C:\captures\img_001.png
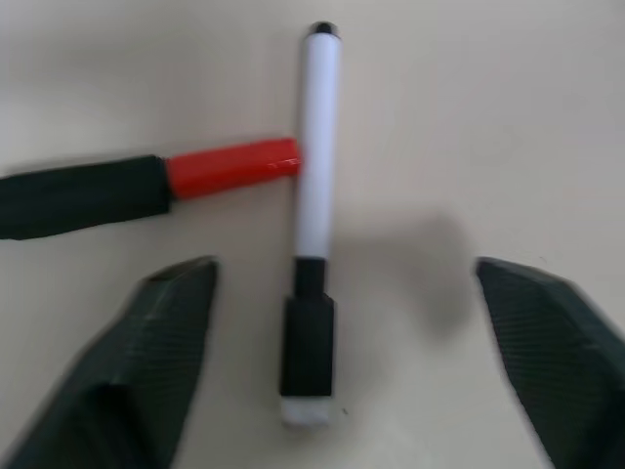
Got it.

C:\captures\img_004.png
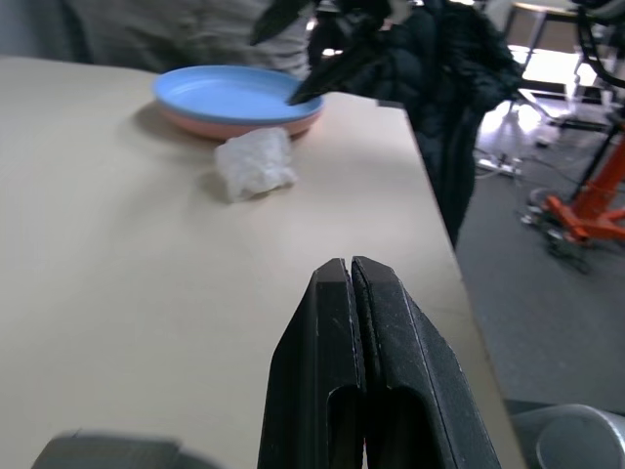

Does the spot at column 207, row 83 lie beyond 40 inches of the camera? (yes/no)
No.
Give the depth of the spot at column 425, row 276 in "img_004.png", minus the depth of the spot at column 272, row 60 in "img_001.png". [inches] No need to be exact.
6
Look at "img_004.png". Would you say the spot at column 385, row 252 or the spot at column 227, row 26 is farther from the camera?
spot at column 227, row 26
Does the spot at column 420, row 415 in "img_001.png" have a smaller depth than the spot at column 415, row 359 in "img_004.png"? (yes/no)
No.
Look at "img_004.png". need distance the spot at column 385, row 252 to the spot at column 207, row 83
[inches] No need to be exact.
13
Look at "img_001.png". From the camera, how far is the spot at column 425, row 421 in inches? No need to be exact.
4
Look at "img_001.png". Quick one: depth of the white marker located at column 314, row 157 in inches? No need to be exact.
4
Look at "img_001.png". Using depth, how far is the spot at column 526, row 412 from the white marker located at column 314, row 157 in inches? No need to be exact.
3
